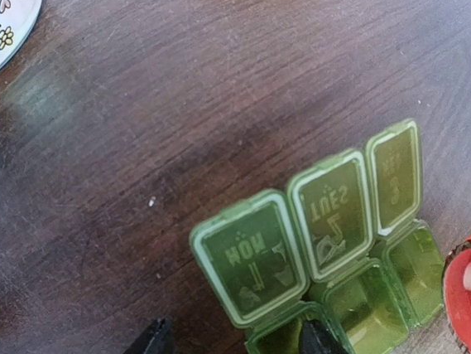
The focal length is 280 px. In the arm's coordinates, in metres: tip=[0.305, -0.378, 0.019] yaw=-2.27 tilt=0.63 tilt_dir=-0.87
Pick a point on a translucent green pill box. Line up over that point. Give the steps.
Translucent green pill box: pixel (334, 251)
Spot straight below the gripper: (234, 328)
Gap right in the image ≈ 0.031 m
Gap up in the image ≈ 0.031 m
Image right, in the arm's axes = (cos(yaw), sin(yaw)) = (cos(-2.27), sin(-2.27)) = (-0.644, -0.765)
Image up, in the arm's axes = (-sin(yaw), cos(yaw)) = (0.765, -0.644)
Move = gap right × image right + gap up × image up = 0.031 × (-0.644, -0.765) + 0.031 × (0.765, -0.644) = (0.004, -0.044) m
New position = tip + move = (0.305, -0.378) + (0.004, -0.044) = (0.309, -0.422) m
Length of the move = √(0.004² + (-0.044)²) = 0.044 m
Already lined up (within 0.02 m)? 0.044 ≥ 0.02, so no
